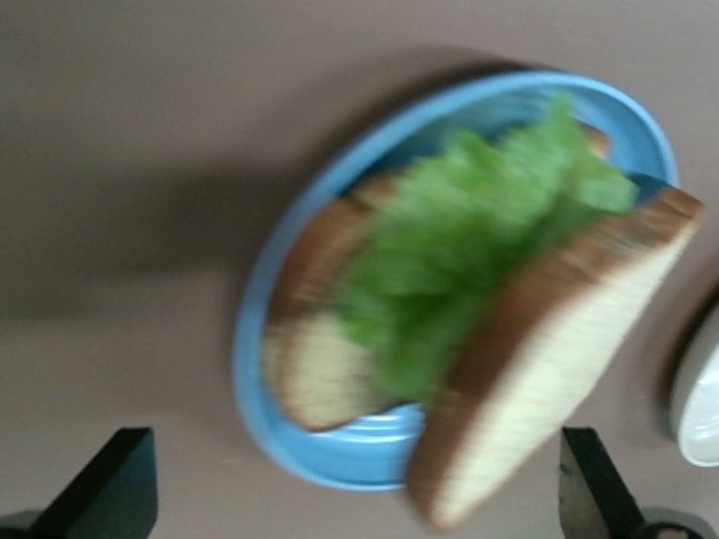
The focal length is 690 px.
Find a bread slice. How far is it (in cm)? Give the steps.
Position in the image: (552, 333)
Edges: (427, 521), (628, 215)
Span in pixels = sqrt((628 - 427)**2 + (521 - 215)**2) = 366 px
True span ~ 10.4 cm
Depth = focal length * true span / span in pixels = 690 * 10.4 / 366 = 19.6 cm
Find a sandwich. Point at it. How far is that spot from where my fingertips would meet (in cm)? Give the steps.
Where the fingertips would meet: at (360, 441), depth ~ 16.4 cm
Sandwich: at (474, 285), depth ~ 20.5 cm
Forward = object depth - fingertip depth = 20.5 - 16.4 = 4.1 cm
Right of the fingertips ~ 3.2 cm
Down from the fingertips ~ -3.2 cm
Distance = sqrt(forward**2 + right**2 + down**2) = sqrt(4.1**2 + 3.2**2 + (-3.2)**2) = 6.1 cm
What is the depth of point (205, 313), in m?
0.239
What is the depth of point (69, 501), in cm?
11.9
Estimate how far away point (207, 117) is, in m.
0.206
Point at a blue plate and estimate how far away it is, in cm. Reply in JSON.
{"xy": [364, 456], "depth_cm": 29.7}
